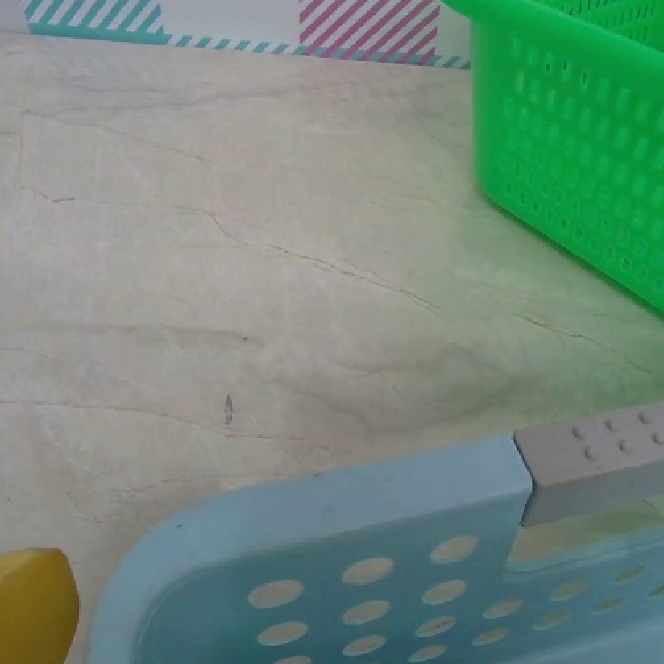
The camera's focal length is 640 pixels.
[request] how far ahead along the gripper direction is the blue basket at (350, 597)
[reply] 0.008 m
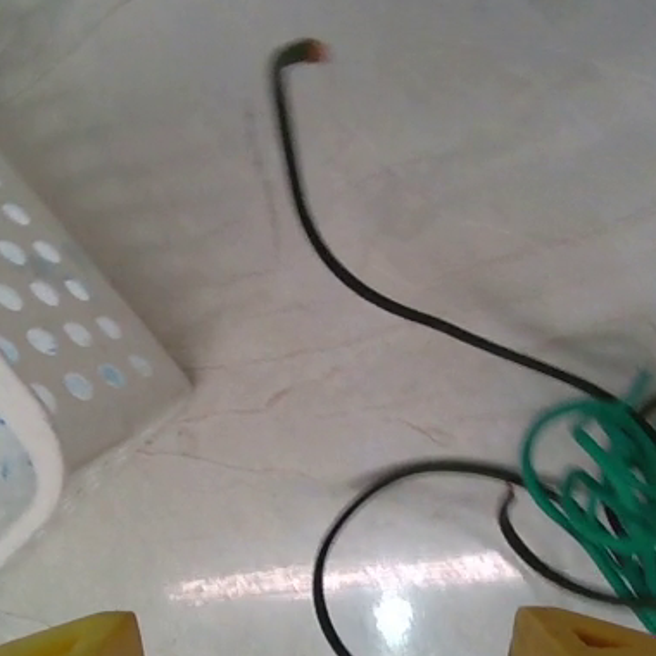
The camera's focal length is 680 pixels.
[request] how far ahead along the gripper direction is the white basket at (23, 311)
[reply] 0.093 m
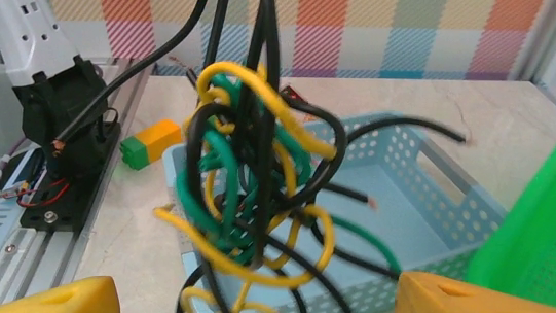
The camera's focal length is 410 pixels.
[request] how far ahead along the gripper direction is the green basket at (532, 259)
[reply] 0.256 m
